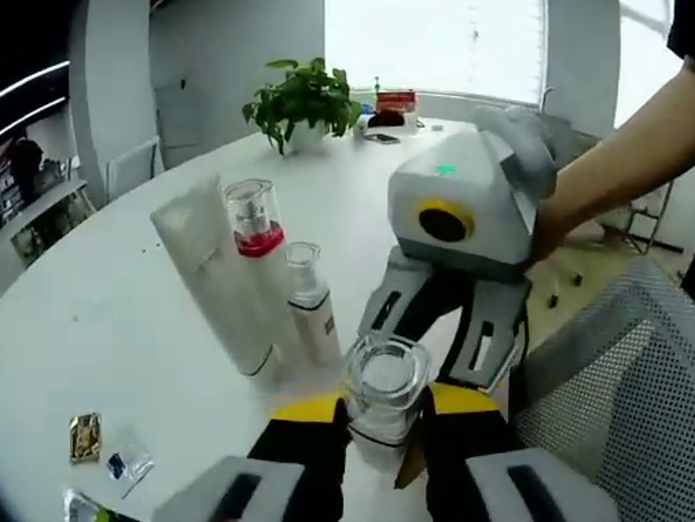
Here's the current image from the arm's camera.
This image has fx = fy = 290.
Question: Which is closer: the spot at pixel (616, 268), the spot at pixel (230, 151)?
Answer: spot at pixel (230, 151)

Question: The spot at pixel (444, 26) and the spot at pixel (345, 26): which of them is farther from the lens?
Answer: spot at pixel (345, 26)

Question: What is the true 3D distance from the spot at pixel (616, 268) to the spot at pixel (350, 106)? Answer in metres.
Answer: 2.053

Question: How far does the camera sit from the spot at pixel (260, 335)? Answer in metres.
Answer: 0.224

